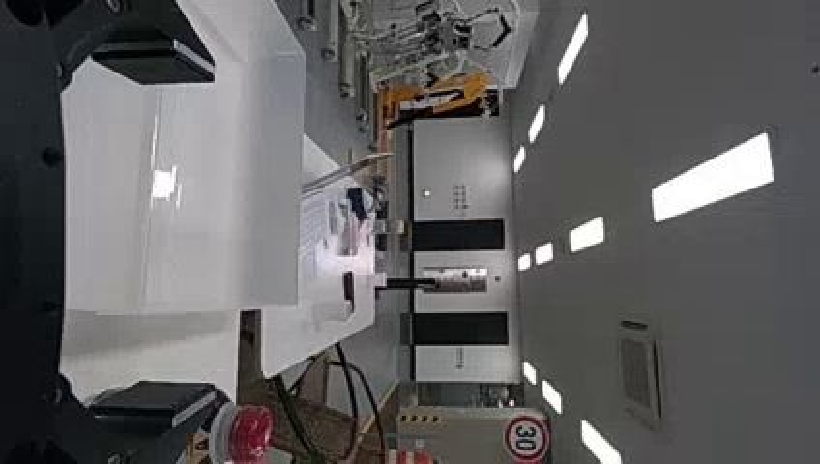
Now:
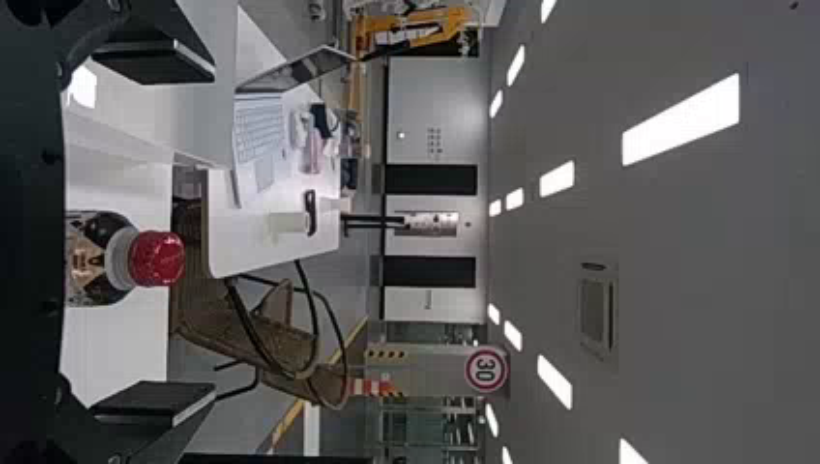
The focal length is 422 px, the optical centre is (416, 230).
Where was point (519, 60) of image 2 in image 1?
[539, 119]
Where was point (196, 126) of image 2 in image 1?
[265, 264]
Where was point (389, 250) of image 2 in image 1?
[418, 307]
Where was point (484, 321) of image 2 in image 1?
[520, 381]
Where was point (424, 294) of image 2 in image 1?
[455, 353]
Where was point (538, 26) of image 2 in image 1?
[556, 87]
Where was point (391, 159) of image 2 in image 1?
[418, 217]
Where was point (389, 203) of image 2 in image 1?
[417, 260]
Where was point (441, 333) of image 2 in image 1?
[475, 393]
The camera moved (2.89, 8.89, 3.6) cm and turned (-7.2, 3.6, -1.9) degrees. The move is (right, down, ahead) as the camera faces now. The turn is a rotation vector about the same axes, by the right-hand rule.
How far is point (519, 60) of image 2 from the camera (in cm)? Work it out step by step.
Match in image 1: (539, 119)
Lens distortion: small
Corrected for the turn = (539, 119) rotated by (7.2, -3.6, 1.9) degrees = (520, 66)
Shift in y = 66 - 60 = 6 px, too small to triangulate
Estimated depth: about 730.4 cm
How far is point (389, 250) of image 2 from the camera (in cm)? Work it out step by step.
Match in image 1: (418, 307)
Lens distortion: small
Corrected for the turn = (418, 307) rotated by (7.2, -3.6, 1.9) degrees = (390, 253)
Shift in y = 253 - 250 = 3 px, too small to triangulate
Estimated depth: about 1057.6 cm
